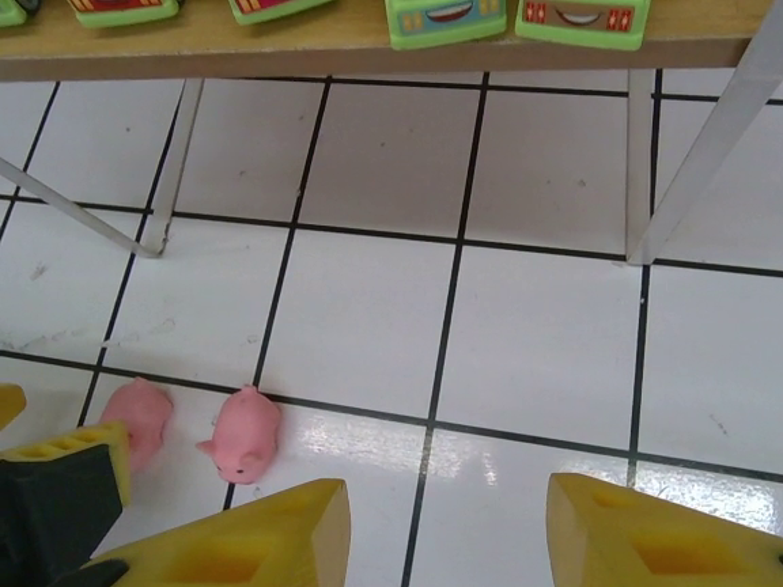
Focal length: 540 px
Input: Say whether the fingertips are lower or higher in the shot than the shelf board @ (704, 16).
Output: lower
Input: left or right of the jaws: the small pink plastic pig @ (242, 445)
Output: left
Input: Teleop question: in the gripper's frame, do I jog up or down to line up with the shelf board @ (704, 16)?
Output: up
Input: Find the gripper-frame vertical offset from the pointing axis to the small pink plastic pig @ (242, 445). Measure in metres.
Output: 0.105 down
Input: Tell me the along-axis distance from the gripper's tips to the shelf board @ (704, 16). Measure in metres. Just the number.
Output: 0.079
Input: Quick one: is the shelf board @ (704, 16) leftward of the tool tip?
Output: no
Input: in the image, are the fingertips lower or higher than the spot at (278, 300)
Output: lower
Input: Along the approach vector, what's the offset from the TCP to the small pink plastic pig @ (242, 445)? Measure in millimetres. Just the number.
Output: 136
